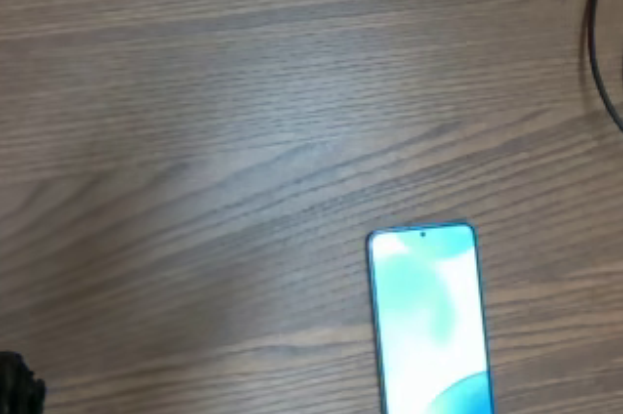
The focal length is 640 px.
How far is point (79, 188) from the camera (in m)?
0.391
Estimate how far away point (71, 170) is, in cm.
39.1
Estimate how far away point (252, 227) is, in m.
0.411
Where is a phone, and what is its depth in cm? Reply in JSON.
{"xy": [422, 256], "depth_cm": 42.4}
